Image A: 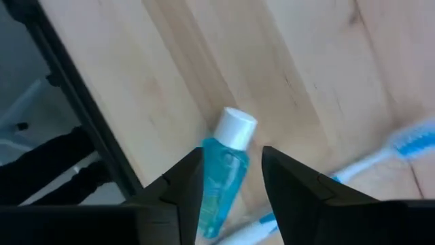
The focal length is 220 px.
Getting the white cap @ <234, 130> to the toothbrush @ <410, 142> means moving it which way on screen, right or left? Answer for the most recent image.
Right
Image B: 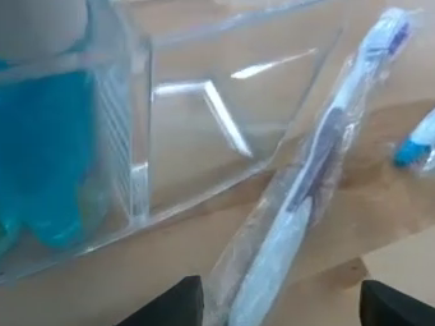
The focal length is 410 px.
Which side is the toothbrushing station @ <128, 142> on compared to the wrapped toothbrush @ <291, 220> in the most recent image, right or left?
Left
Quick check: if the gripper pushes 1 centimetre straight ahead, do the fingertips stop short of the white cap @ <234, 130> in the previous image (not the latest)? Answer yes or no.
Yes
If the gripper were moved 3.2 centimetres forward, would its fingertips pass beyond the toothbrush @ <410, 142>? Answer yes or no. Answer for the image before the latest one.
Yes
